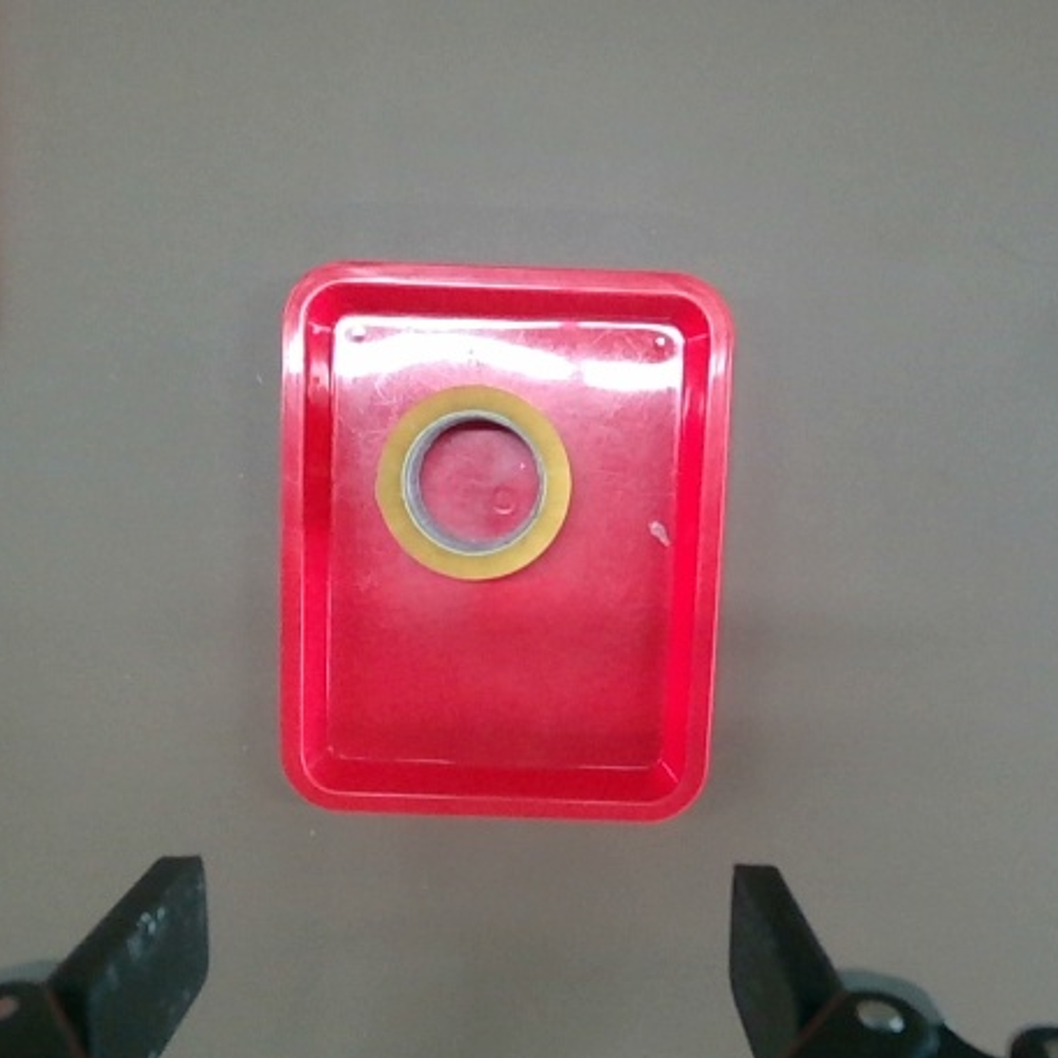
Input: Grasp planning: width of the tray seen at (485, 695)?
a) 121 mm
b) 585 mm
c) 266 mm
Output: c
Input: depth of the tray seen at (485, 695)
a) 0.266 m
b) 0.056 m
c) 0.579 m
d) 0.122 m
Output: c
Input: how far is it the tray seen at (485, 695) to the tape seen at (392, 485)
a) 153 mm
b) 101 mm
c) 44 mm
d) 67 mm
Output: a
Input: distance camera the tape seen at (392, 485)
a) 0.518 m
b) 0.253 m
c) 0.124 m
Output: a
